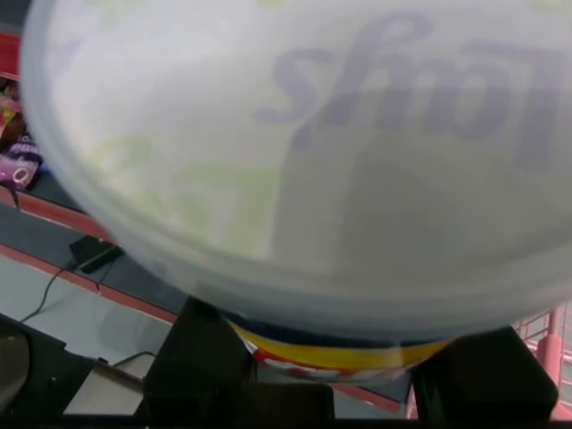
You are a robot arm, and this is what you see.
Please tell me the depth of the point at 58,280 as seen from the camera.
Estimated at 1.214 m.
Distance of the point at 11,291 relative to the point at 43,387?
Around 1.127 m.
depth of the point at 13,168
I'd say 0.807 m.
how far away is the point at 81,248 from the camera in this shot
The point at 81,248 sits about 1.138 m away.
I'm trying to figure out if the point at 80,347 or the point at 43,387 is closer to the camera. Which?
The closer one is the point at 43,387.
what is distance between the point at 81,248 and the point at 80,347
I get 0.288 m.
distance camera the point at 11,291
The depth is 1.228 m.
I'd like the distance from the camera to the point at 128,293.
1.117 m or so.
